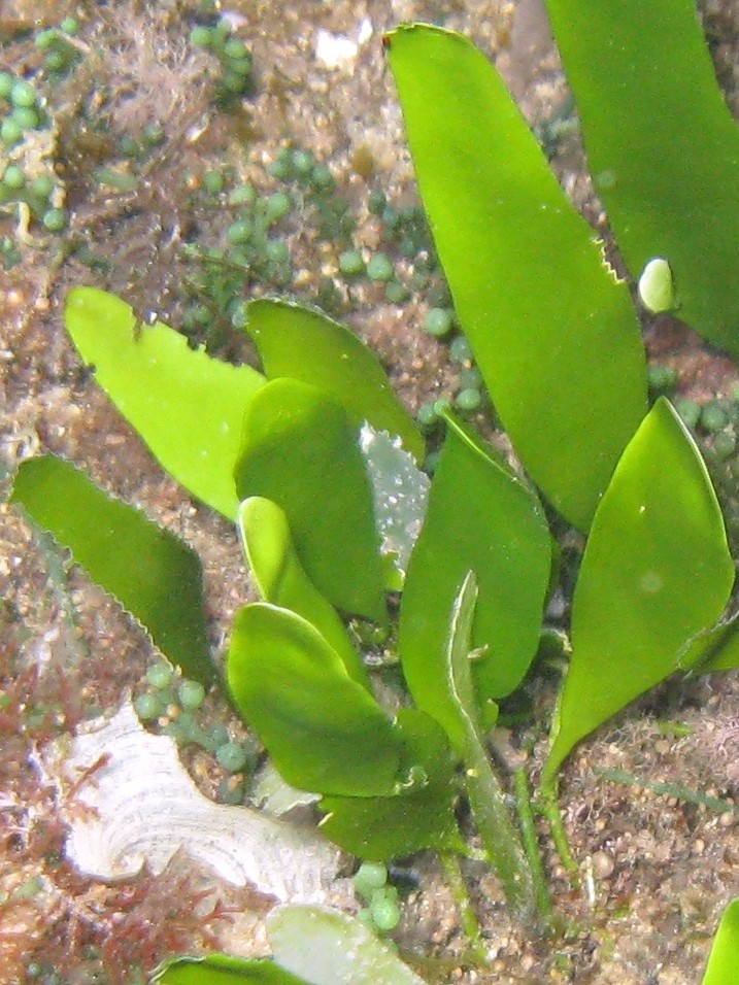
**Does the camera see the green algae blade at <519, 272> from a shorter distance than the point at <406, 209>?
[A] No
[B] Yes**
B

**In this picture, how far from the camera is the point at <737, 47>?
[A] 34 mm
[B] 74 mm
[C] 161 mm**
C

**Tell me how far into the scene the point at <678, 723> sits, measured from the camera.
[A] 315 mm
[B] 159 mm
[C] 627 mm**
B

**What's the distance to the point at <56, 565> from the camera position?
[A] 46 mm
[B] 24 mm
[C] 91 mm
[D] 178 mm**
D

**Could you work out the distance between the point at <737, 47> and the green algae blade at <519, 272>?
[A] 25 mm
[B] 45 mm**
B

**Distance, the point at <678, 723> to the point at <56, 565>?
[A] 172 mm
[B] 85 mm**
B

